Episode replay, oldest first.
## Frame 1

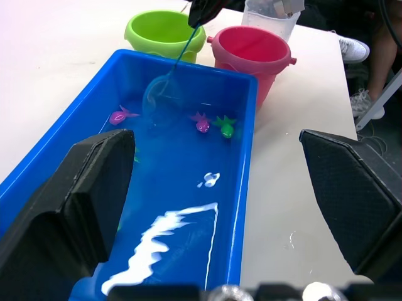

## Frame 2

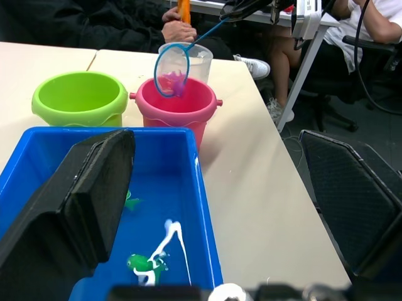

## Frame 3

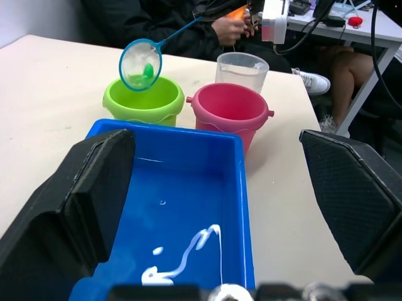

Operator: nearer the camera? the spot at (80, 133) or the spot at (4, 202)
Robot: the spot at (4, 202)
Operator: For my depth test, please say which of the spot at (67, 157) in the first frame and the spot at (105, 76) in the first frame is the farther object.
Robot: the spot at (105, 76) in the first frame
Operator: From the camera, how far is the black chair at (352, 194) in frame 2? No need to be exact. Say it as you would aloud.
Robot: seven centimetres
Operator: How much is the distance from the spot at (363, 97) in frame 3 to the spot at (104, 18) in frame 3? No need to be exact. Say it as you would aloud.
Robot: one hundred twenty-three centimetres
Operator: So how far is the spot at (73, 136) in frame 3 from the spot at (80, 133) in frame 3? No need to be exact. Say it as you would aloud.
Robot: one centimetre
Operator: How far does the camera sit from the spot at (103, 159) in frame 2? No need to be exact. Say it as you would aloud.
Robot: seven centimetres
